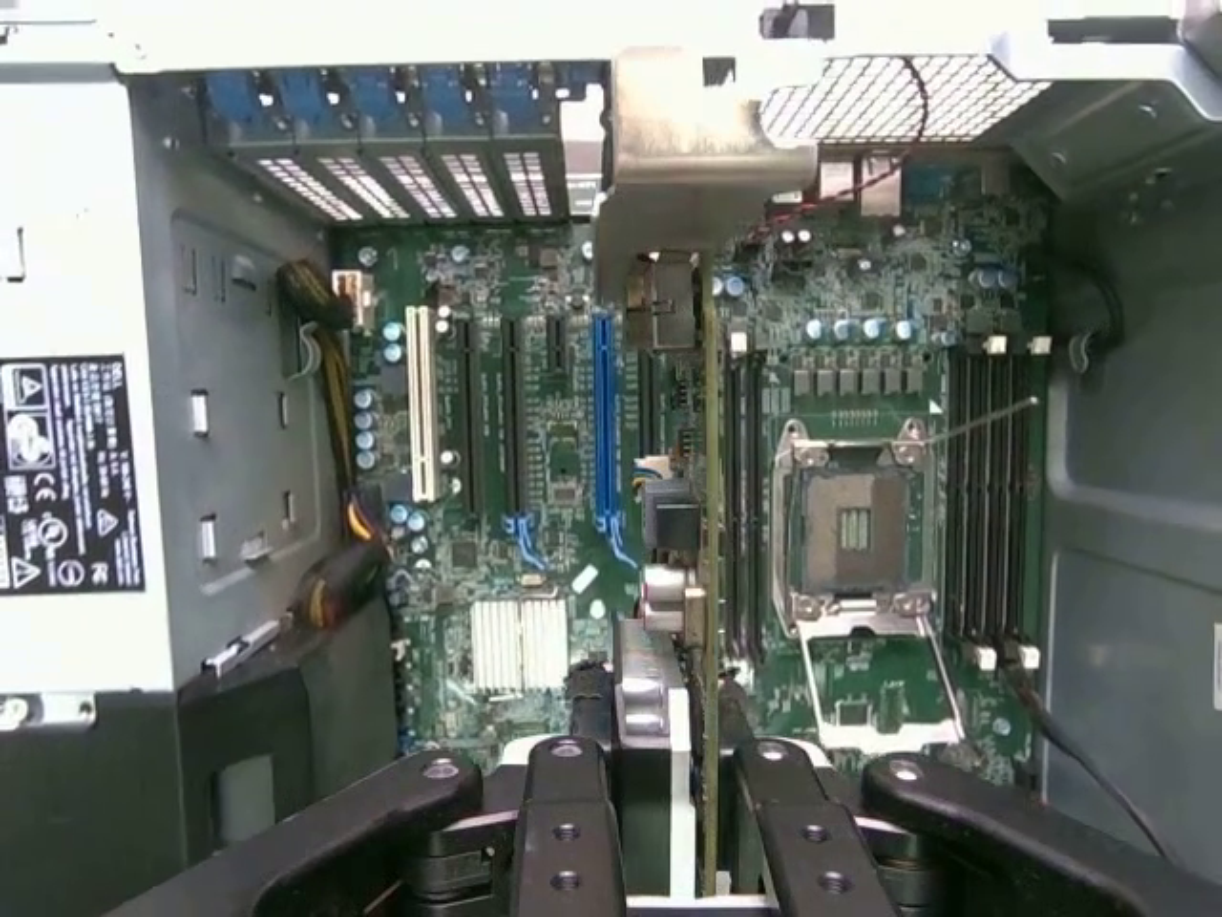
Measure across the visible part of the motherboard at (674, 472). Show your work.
Actual size ≈ 32.0 cm
Opposite edges: (359, 472), (1041, 472)
Apparent size = 1041 − 359 = 682 px
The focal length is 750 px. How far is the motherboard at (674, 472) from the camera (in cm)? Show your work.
Distance = focal length × actual size / apparent size = 750 × 32.0 / 682 = 35.2 cm
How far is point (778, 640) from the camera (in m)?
0.356
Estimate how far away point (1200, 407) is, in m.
0.265
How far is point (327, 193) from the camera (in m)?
0.285
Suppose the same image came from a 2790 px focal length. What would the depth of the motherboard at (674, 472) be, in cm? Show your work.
Distance = focal length × actual size / apparent size = 2790 × 32.0 / 682 = 130.9 cm
